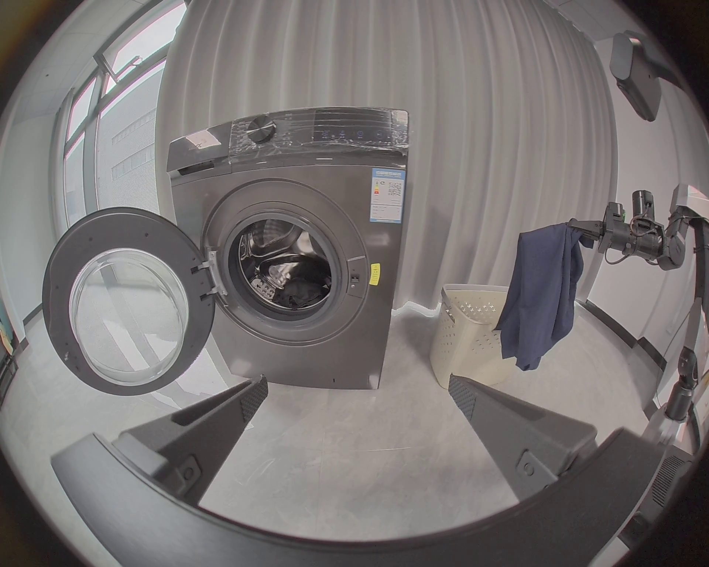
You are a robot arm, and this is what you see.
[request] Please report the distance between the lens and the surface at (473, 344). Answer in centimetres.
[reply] 53.0 cm
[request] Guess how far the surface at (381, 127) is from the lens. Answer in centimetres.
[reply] 30.3 cm
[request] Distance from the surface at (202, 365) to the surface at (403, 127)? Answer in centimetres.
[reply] 109.5 cm
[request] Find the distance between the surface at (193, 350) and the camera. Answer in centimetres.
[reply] 41.3 cm
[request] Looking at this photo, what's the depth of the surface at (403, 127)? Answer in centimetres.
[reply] 30.1 cm
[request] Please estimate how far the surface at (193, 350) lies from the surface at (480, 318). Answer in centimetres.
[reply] 107.5 cm
